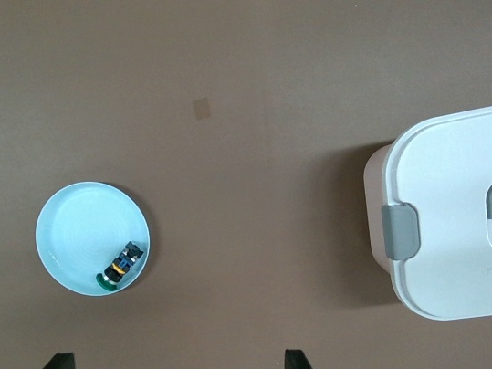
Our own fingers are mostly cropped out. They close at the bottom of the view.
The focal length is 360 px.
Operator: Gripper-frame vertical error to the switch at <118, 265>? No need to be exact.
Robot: It's 4 cm down in the gripper's frame.
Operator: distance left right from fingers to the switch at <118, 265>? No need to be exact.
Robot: 12 cm to the left or so.
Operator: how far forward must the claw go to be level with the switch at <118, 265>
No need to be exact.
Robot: It's 38 cm.
